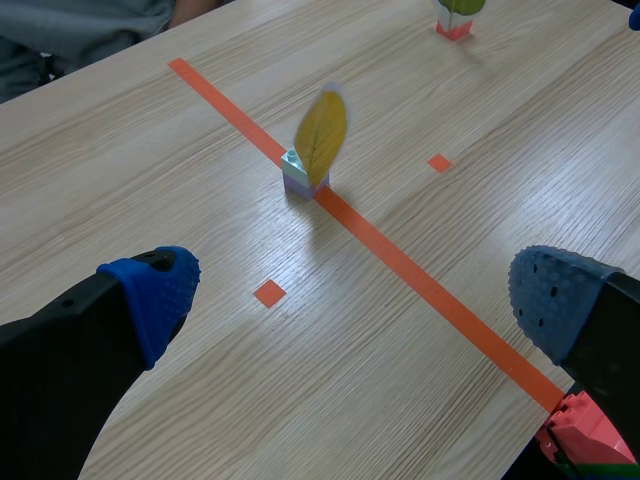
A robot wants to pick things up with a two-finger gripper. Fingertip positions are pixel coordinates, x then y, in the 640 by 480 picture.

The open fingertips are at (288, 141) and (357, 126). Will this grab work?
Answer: Yes

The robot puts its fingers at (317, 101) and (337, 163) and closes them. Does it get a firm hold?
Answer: Yes

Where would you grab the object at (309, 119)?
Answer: [[292, 113], [340, 160]]

